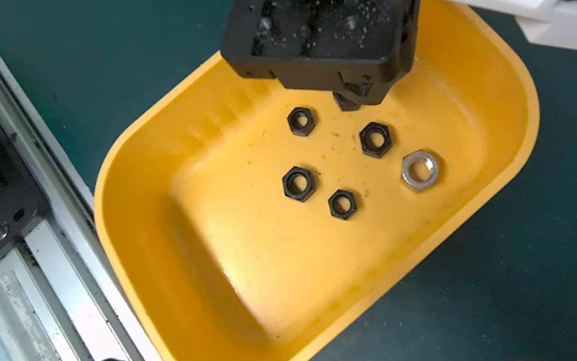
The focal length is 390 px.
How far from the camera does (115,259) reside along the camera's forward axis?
232mm

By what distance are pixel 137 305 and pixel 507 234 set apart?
0.233 meters

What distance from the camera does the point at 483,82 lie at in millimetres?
241

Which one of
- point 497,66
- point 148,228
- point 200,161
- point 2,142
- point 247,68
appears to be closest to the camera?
point 247,68

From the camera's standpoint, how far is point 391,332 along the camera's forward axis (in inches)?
10.01

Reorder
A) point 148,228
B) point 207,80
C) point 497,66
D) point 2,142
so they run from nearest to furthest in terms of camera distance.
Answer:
point 497,66, point 207,80, point 148,228, point 2,142

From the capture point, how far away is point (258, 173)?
0.291 meters

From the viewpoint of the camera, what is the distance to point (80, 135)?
33.0 cm

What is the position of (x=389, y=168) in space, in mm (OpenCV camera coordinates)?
(73, -8, 274)

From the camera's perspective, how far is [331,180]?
0.917 feet

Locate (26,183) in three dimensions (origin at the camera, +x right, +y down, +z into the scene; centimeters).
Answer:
(-20.2, 0.2, 31.2)

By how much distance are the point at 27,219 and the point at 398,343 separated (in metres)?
0.283

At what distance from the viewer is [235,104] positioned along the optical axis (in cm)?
28.1

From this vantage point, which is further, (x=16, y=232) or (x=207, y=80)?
(x=16, y=232)

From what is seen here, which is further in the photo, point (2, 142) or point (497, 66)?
point (2, 142)

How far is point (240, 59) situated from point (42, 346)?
0.257 meters

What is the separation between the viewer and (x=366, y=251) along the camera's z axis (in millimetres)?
264

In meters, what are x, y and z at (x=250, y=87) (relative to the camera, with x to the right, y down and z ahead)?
(-0.026, -0.062, 0.278)

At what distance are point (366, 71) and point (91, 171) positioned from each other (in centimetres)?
26.0

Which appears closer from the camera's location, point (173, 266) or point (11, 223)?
point (173, 266)

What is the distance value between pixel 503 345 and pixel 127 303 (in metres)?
0.255

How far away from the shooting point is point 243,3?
0.506 feet

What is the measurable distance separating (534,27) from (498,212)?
0.148 meters
